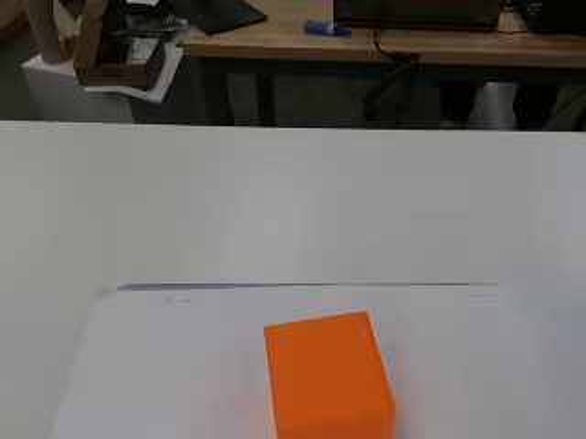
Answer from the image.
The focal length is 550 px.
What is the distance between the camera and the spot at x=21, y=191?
That's 69.0 centimeters.

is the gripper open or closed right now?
can't tell, since no gripper fingers are visible in the photo.

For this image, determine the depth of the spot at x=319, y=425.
22.5 centimeters, roughly.

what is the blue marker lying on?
it's lying on the wooden desk in the background.

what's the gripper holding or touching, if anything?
the gripper isn't in view, so there's no sign of it holding or touching anything.

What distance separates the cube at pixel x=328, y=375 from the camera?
23.9 centimeters.

